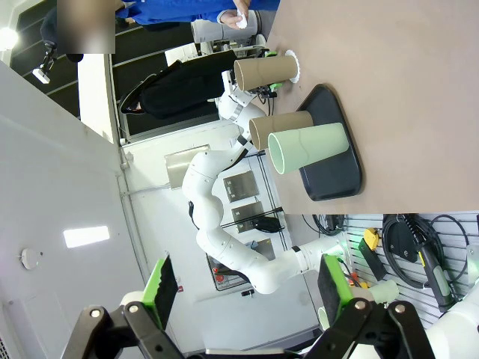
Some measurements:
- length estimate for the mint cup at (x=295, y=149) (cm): 16.6
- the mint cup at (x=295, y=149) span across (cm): 7.1
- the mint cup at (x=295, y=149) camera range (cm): 51.1
